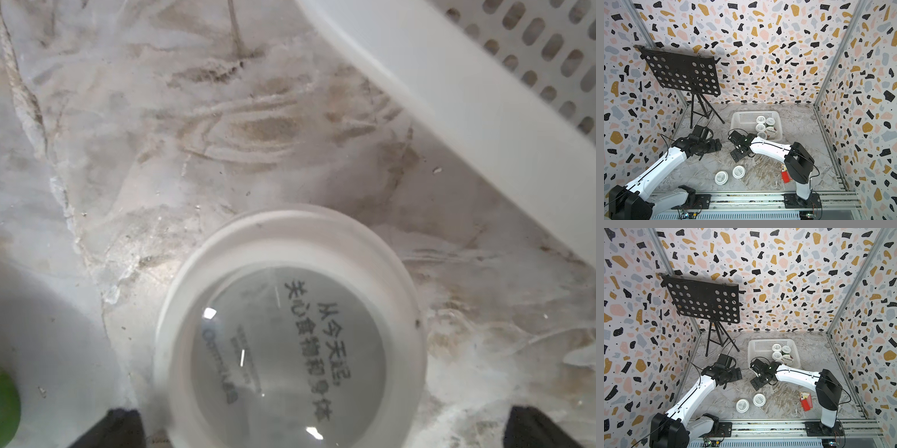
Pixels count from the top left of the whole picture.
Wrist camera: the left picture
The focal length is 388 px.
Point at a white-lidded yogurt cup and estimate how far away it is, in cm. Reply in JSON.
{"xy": [290, 359], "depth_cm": 10.4}
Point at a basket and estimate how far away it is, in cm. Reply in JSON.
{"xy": [501, 132], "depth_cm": 5.9}
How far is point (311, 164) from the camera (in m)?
0.165
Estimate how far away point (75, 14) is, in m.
0.162
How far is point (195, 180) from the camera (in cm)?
16.7
